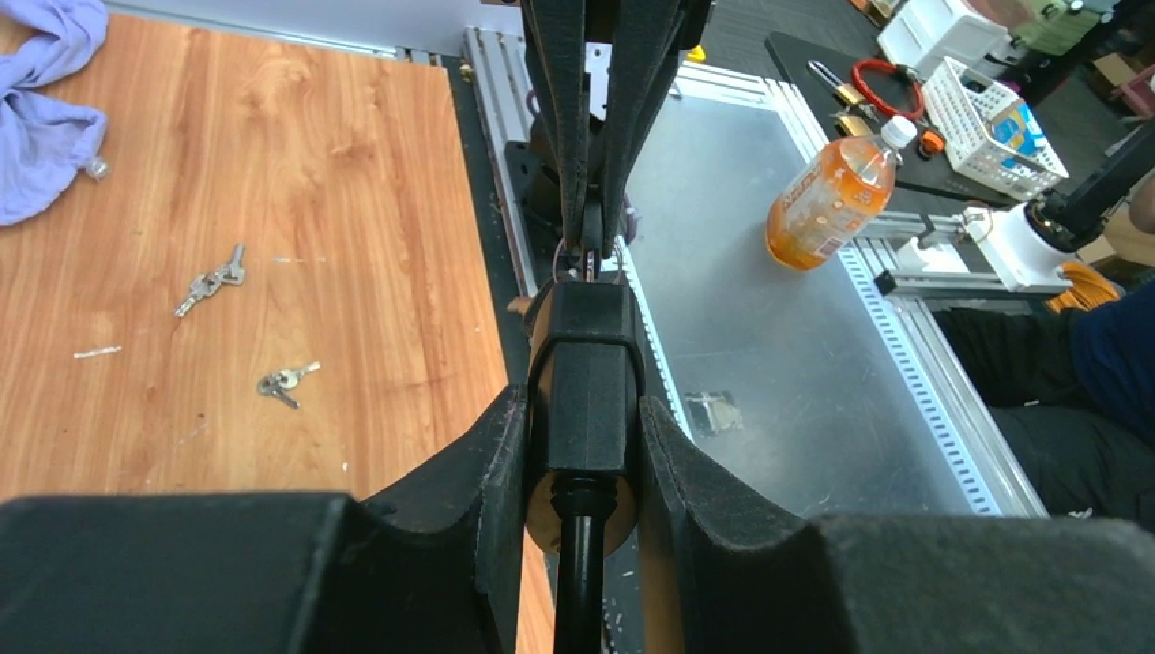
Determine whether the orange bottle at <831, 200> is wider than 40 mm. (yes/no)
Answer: Yes
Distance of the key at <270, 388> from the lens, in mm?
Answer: 438 mm
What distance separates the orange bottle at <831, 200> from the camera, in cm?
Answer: 65.2 cm
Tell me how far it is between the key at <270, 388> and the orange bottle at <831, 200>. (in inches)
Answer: 23.0 in
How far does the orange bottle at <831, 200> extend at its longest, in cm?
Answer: 20.7 cm
